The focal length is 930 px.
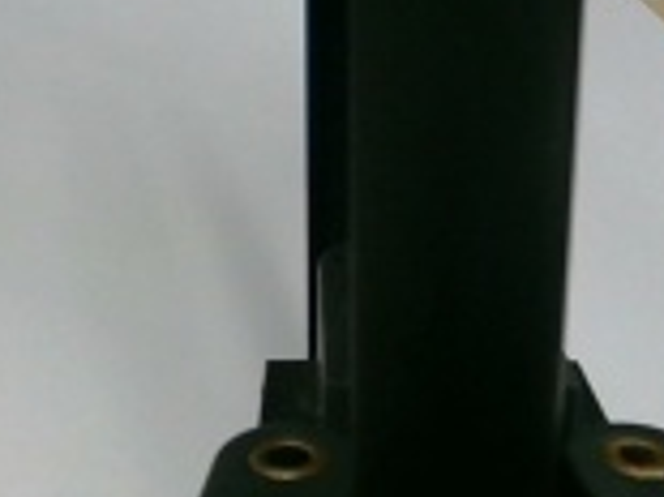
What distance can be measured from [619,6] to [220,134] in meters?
0.31

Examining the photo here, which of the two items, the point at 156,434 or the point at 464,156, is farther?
the point at 156,434

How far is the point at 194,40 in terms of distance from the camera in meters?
0.38

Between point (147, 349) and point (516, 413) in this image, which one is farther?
point (147, 349)

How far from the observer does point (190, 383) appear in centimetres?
24.0

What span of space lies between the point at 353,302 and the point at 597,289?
0.900 feet

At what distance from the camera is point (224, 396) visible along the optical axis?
240mm

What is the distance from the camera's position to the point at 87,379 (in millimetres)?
233

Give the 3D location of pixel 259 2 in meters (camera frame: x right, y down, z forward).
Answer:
(-0.033, -0.112, 0.424)

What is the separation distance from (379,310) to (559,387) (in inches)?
0.51

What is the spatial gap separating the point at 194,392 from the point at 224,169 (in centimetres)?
10.2

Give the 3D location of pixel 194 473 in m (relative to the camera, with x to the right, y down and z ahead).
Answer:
(-0.032, 0.053, 0.219)

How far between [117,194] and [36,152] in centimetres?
3.2

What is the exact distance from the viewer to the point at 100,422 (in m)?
0.22

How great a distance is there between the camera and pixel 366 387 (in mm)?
60

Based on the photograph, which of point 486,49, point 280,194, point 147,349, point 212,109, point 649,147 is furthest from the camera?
point 649,147

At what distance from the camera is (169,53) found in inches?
14.48

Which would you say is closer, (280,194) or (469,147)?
(469,147)

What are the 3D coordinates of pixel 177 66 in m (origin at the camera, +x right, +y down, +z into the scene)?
(-0.060, -0.071, 0.362)

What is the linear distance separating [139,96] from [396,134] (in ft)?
0.98

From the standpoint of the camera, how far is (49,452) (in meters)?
0.21

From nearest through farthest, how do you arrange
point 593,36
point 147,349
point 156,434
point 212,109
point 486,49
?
point 486,49 → point 156,434 → point 147,349 → point 212,109 → point 593,36

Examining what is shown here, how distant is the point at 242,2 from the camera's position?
16.54 inches
